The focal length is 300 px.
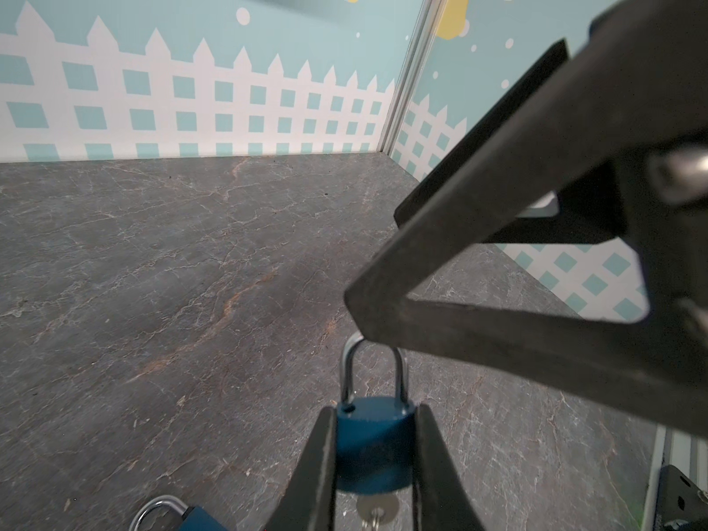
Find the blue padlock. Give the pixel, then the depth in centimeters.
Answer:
[372, 446], 8.7 centimeters

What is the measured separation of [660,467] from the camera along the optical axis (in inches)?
13.20

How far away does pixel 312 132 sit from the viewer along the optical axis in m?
0.667

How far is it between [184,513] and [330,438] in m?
0.204

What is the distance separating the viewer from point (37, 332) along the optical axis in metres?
0.267

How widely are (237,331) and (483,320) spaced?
0.296 m

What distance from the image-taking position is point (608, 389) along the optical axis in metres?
0.050

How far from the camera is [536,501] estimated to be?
0.276 m

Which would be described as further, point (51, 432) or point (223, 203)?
point (223, 203)

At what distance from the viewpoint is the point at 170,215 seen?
1.318 ft

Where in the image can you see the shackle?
(347, 372)

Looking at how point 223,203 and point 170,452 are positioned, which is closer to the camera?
point 170,452

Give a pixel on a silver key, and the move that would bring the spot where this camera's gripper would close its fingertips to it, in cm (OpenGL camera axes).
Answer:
[378,508], offset (0.2, -1.9, 0.6)

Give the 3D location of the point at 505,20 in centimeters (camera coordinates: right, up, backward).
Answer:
(28.8, 43.6, -53.3)

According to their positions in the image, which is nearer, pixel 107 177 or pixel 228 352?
pixel 228 352

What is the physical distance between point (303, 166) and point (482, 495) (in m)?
0.547

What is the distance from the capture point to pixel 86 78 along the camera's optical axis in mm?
412

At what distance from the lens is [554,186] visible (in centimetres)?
4.0

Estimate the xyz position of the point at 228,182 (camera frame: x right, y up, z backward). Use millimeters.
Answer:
(-200, 125, -486)

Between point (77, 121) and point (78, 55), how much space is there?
8.3 cm
